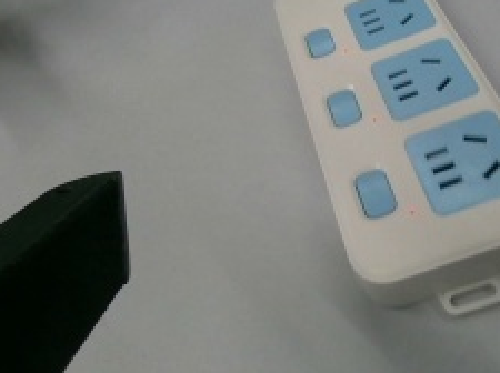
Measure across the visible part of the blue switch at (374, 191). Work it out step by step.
True size ≈ 1.7 cm
Opposite edges: (368, 171), (383, 216)
Apparent size = √((383 − 368)² + (216 − 171)²) = 47 px
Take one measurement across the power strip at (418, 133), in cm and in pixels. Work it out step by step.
True size ≈ 6.9 cm
Opposite edges: (325, 173), (499, 100)
Apparent size = √((499 − 325)² + (173 − 100)²) = 189 px
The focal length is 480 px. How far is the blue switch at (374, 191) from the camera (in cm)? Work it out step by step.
Distance from the camera = focal length × true size ÷ apparent size = 480 × 1.7 ÷ 47 = 17.4 cm
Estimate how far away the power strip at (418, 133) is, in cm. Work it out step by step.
Distance from the camera = focal length × true size ÷ apparent size = 480 × 6.9 ÷ 189 = 17.5 cm
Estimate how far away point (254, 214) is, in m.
0.213
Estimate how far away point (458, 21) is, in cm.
24.3
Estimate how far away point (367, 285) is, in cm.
15.7
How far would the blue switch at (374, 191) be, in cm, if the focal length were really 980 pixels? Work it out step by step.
Distance from the camera = focal length × true size ÷ apparent size = 980 × 1.7 ÷ 47 = 35.4 cm
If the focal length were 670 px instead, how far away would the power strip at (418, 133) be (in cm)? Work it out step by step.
Distance from the camera = focal length × true size ÷ apparent size = 670 × 6.9 ÷ 189 = 24.5 cm
